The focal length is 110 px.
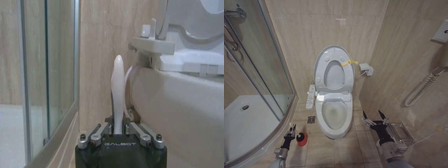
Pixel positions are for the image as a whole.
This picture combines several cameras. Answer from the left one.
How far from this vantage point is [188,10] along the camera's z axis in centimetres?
44.3

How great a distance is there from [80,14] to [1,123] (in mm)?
683

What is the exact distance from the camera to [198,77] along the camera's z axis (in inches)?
18.26

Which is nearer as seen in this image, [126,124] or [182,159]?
[126,124]

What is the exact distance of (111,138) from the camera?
5.18 inches

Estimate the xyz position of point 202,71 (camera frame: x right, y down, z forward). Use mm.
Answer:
(371, -42, 461)

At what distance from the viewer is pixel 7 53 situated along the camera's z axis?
723 millimetres

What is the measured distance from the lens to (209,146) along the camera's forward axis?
261 mm

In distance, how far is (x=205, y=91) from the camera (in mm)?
270

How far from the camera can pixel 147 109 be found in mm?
506

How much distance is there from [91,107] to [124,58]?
0.359m

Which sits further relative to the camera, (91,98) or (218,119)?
(91,98)

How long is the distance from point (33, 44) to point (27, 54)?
32 millimetres

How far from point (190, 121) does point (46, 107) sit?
467mm

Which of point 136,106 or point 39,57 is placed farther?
point 136,106

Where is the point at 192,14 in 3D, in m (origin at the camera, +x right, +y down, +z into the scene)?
(0.318, -0.211, 0.447)

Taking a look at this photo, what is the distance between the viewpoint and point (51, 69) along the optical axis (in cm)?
44.5
